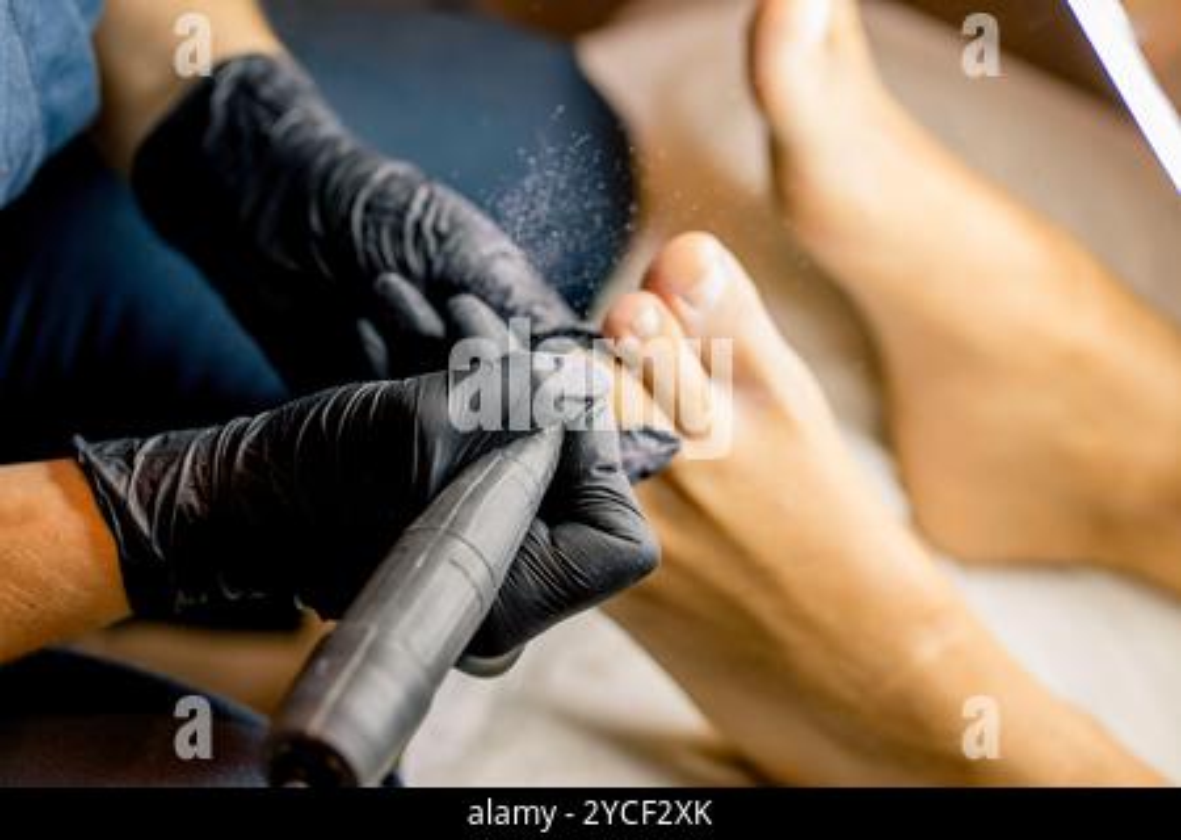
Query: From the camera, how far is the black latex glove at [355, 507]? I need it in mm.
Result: 639
